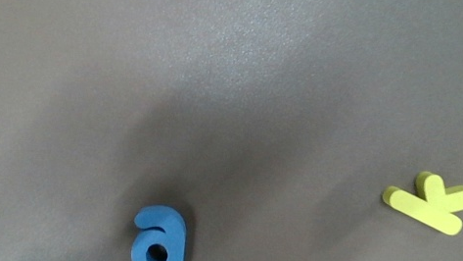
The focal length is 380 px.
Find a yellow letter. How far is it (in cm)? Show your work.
Position in the image: (432, 199)
Edge pixels: (419, 221), (441, 176)
Size in pixels = √((441 - 419)² + (221 - 176)²) = 50 px
Actual size ≈ 2.1 cm
Depth = focal length × actual size / size in pixels = 380 × 2.1 / 50 = 16.0 cm
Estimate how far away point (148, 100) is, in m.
0.168
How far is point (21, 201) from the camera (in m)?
0.177
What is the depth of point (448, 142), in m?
0.163
